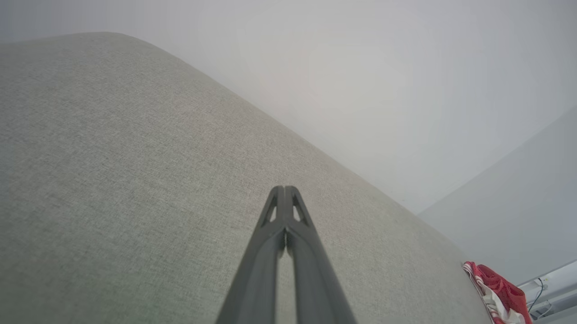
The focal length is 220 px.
Prompt: the surface at (456,69) or the surface at (192,231) nearer to camera
Options: the surface at (192,231) | the surface at (456,69)
Response: the surface at (192,231)

Prompt: I need to know if the surface at (442,36) is closer than 30 cm to the camera.
Options: Yes | No
Response: No

Prompt: Find out if the surface at (484,248) is farther than 200 cm from the camera
Options: No | Yes
Response: No

Prompt: Work out which of the surface at (46,281) and the surface at (339,58) is closer to the camera.
Options: the surface at (339,58) | the surface at (46,281)
Response: the surface at (46,281)

Prompt: The surface at (304,25) — depth?
Options: 77.7 cm | 52.4 cm
Response: 52.4 cm

